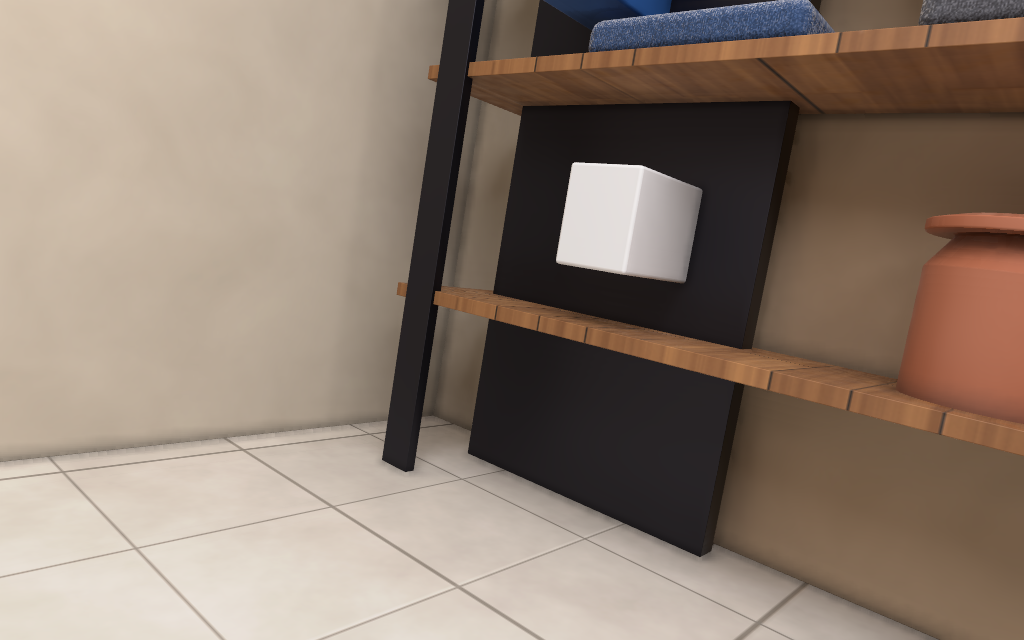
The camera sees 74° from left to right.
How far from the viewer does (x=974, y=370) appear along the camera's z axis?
3.414ft

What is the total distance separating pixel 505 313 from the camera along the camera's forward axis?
157.1cm

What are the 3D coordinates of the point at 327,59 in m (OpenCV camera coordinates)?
(-0.495, -0.698, 1.822)

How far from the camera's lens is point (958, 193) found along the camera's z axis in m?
1.322

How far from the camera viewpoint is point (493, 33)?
223.7cm

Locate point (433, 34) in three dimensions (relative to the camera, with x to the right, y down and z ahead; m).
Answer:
(-0.239, -0.869, 2.067)

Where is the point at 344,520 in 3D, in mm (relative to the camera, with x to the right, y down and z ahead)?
(-351, 420, 1425)

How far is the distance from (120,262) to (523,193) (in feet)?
3.318

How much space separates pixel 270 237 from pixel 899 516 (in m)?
1.605

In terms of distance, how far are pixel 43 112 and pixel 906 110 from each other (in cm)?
174.3

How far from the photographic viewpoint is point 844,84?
1.267 m

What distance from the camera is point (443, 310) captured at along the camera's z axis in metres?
2.316

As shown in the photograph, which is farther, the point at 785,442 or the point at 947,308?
the point at 785,442

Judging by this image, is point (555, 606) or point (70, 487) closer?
point (555, 606)

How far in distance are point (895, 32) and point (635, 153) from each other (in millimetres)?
677

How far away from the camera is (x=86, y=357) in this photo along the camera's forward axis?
152.1cm

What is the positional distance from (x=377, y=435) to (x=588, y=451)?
2.218 ft

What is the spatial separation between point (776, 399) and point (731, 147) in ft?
1.886

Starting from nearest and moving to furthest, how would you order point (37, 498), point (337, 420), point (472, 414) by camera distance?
point (37, 498) < point (337, 420) < point (472, 414)

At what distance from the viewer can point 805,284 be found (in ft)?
4.934

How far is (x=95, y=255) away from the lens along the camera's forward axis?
4.909ft

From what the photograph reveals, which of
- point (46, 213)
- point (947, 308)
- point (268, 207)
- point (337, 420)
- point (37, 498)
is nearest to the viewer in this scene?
point (947, 308)

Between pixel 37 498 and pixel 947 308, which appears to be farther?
pixel 37 498
